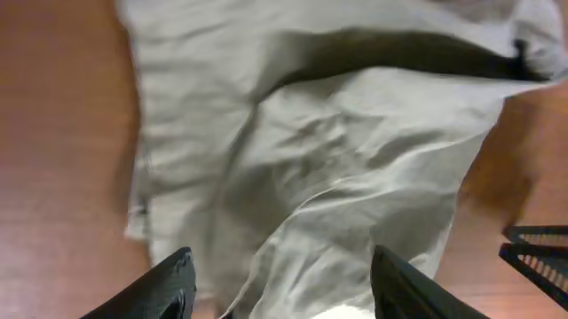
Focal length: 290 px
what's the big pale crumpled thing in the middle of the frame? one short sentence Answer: It looks like a wrinkled piece of greyish-beige cloth.
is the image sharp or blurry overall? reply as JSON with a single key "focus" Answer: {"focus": "blurry"}
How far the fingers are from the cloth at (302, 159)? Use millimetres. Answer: 145
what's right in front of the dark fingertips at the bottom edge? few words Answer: crumpled greyish fabric
